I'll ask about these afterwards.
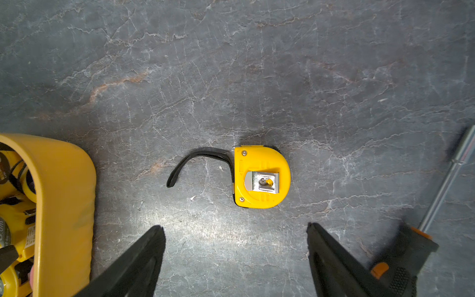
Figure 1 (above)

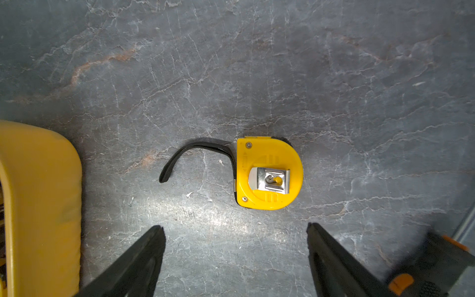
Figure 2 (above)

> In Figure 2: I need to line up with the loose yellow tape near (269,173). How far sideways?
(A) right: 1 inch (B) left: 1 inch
(A)
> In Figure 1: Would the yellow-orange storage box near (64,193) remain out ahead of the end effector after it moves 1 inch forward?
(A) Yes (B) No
(A)
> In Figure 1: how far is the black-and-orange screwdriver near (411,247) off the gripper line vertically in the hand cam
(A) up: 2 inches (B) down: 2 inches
(B)
